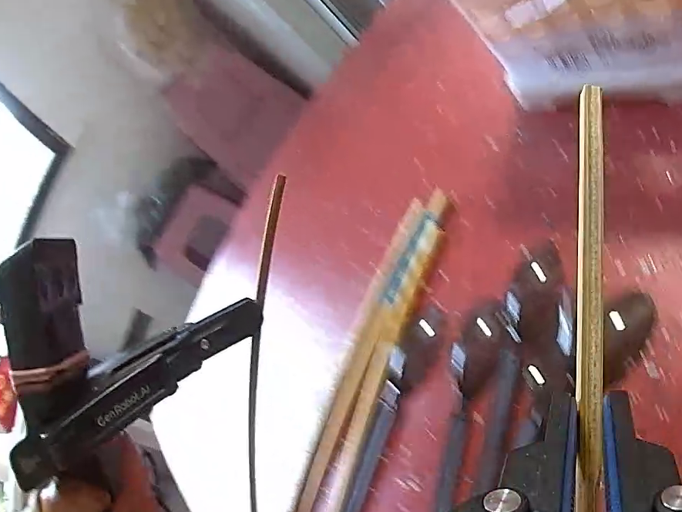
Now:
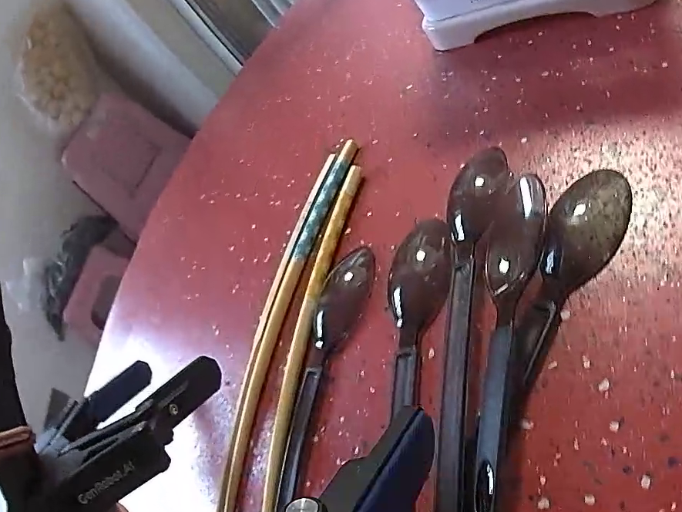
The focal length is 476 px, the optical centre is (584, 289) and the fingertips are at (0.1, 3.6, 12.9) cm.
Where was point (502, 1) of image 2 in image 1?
[578, 74]
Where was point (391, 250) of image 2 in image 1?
[458, 318]
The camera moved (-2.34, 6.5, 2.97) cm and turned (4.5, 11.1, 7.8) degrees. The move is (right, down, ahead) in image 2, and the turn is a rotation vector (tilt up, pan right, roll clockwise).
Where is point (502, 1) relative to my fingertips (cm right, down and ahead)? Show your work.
Match in image 1: (578, 74)
Lens distortion: too large to triangulate
Depth by eye ≈ 23.8 cm
Right of the camera ≈ -4.8 cm
Down from the camera ≈ -16.8 cm
Offset = (right, down, depth) − fingertips = (-4.8, -16.8, 23.8) − (0.1, 3.6, 12.9) = (-4.9, -20.4, 10.9) cm
Would the fingertips close on that exact spot? no
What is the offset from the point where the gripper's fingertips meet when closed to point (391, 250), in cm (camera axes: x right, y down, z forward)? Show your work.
Match in image 1: (458, 318)
Lens distortion: small
With the camera's turn undone = (458, 318) rotated by (-4.5, -11.1, -7.8) degrees = (359, 384)
Parallax in y = 384 − 250 = 134 px
Pixels from centre = 384 − 289 = 95 px
Depth = (focal length × move down − pixels from centre × move ahead) / parallax = (476 × 6.5 − 95 × 2.97) / 134 = (3094 − 282.15) / 134 = 2811.85 / 134 = 21.0 cm
Right of the camera ≈ -9.1 cm
Down from the camera ≈ -1.8 cm
Offset = (right, down, depth) − fingertips = (-9.1, -1.8, 21.0) − (0.1, 3.6, 12.9) = (-9.2, -5.4, 8.1) cm
Would the fingertips close on that exact spot? no
